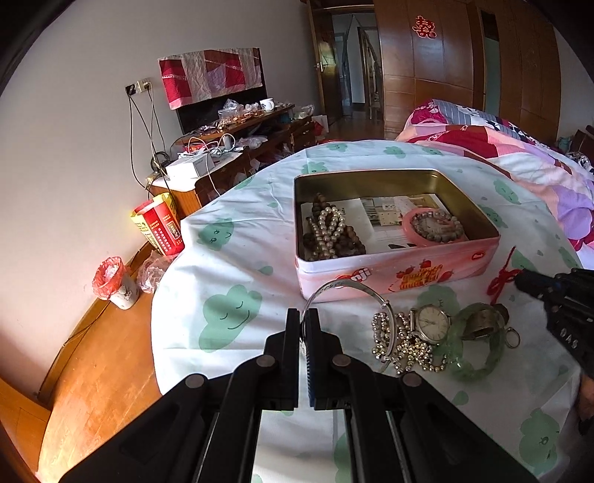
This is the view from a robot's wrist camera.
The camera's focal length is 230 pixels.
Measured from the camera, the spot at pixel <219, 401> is 6 cm away.
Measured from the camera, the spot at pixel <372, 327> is 16 cm away.
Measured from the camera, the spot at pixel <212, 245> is 24 cm away.
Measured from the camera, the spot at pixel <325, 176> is 26 cm away.
